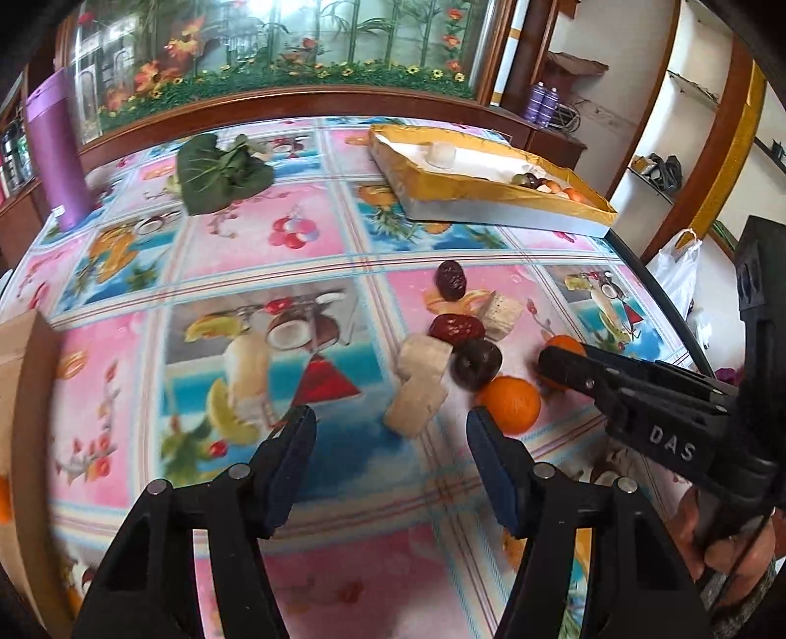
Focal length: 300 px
Grasp planning: width of the beige chunk near x=421, y=395 in centimeters? Just the number.
1.9

What size is the beige chunk near x=421, y=395 along its longest edge in centimeters? Just the number.
3.0

What's nearer the camera in this picture, the red date near x=454, y=329 or the beige chunk near x=421, y=395?
beige chunk

